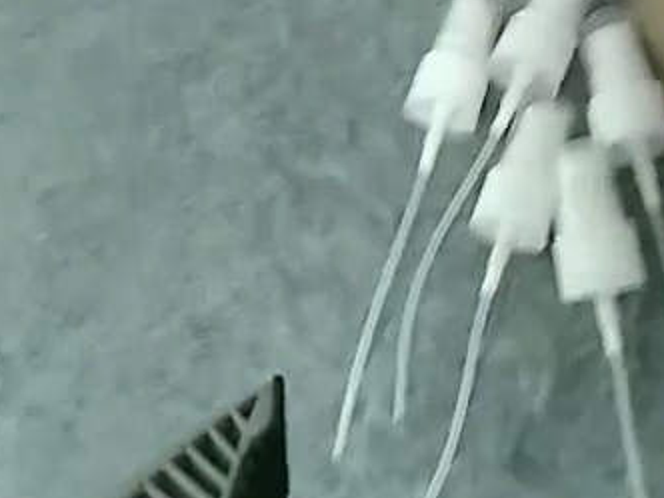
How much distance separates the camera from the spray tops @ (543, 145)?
~265 millimetres

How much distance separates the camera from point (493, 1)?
~287 millimetres

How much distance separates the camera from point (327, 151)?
~296 millimetres

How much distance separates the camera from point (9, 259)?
~325 millimetres

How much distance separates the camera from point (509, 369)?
~264 millimetres

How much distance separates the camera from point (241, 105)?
~309 millimetres

